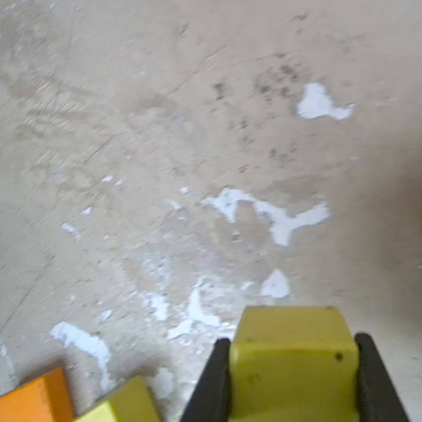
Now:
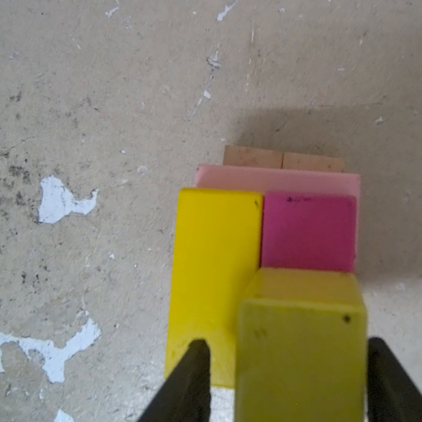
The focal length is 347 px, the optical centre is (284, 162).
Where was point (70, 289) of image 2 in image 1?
[311, 173]
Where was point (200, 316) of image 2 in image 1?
out of view
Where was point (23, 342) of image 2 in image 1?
[258, 204]
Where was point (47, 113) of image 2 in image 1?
[324, 36]
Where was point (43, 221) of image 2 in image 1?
[300, 114]
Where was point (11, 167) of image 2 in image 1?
[283, 66]
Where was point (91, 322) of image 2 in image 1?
[323, 204]
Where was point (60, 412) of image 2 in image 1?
[276, 270]
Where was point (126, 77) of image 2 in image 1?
[396, 30]
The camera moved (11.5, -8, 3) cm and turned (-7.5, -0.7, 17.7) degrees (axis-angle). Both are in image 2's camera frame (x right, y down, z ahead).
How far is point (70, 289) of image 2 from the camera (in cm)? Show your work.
Same point in image 1: (311, 173)
Lens distortion: small, but non-square pixels can throw off triangulation
Estimated depth ≈ 16.3 cm
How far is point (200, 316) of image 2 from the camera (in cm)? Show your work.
Same point in image 1: out of view, so can't triangulate
Estimated depth ≈ 11.2 cm
